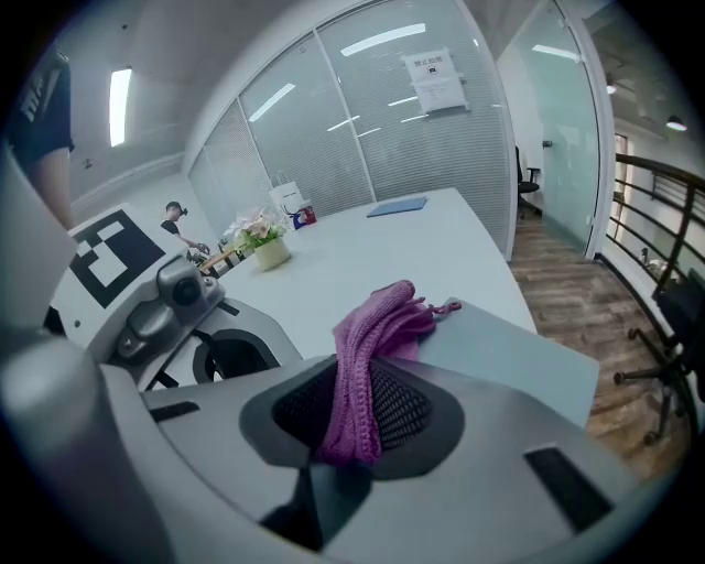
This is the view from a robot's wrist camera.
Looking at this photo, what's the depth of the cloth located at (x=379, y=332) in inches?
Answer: Around 4.2 inches.
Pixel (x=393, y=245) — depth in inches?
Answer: Around 13.8 inches.
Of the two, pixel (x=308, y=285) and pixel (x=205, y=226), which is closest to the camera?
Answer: Pixel (x=308, y=285).
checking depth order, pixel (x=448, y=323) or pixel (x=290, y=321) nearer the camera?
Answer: Pixel (x=448, y=323).
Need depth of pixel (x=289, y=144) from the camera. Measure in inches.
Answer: Around 51.1 inches.
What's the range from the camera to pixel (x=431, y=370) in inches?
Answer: Around 2.9 inches.
